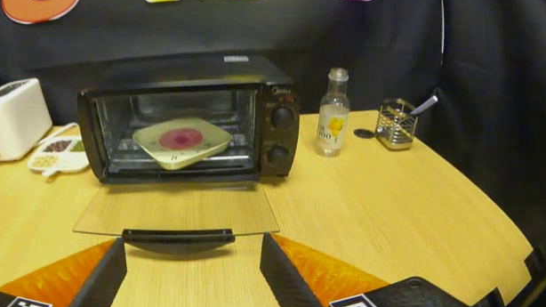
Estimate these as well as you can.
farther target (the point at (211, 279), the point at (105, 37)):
point at (105, 37)
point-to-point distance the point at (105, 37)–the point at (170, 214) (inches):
21.3
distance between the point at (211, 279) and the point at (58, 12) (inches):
30.1
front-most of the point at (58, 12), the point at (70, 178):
point at (70, 178)
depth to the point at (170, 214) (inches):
14.8
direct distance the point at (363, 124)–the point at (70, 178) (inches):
26.2
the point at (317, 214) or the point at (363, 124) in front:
point at (317, 214)
